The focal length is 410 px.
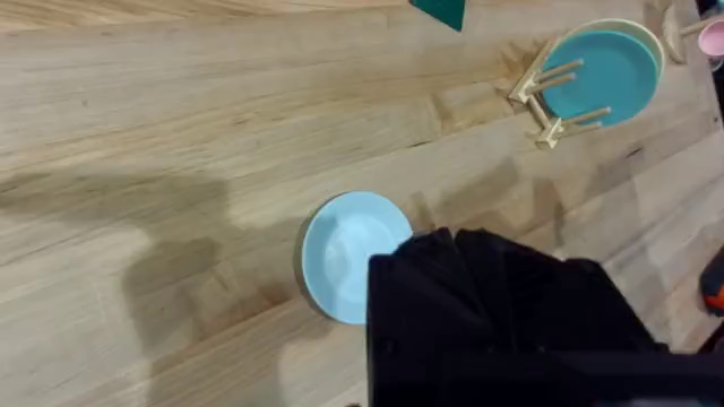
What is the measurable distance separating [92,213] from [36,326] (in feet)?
0.244

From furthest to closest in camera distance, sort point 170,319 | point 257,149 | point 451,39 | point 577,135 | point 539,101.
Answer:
point 577,135, point 539,101, point 451,39, point 257,149, point 170,319

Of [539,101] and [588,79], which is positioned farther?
[539,101]

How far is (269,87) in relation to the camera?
1.108ft

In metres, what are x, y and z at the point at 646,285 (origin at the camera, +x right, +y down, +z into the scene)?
(0.425, 0.115, 0.607)

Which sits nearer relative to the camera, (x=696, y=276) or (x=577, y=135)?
(x=577, y=135)

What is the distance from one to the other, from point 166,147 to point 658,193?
70.2 centimetres

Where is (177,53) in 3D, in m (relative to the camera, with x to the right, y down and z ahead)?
(-0.134, -0.114, 0.304)

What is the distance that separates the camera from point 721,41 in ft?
2.323

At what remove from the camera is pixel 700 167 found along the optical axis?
726mm

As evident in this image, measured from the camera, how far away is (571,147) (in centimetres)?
53.9

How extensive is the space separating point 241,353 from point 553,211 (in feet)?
1.310

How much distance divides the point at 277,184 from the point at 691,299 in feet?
2.355

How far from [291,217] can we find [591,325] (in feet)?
0.805

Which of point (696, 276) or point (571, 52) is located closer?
point (571, 52)

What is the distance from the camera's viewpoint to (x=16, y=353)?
24.5 centimetres

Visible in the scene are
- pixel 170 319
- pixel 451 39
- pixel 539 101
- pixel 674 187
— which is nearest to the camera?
pixel 170 319

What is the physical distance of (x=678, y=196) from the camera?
2.221 ft

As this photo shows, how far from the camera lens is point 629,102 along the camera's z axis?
451 mm

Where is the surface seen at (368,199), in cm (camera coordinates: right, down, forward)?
(0.8, -0.7, 36.8)

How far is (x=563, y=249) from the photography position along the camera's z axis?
0.515 meters

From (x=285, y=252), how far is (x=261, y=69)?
150 millimetres

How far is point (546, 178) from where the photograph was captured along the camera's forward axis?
1.668ft
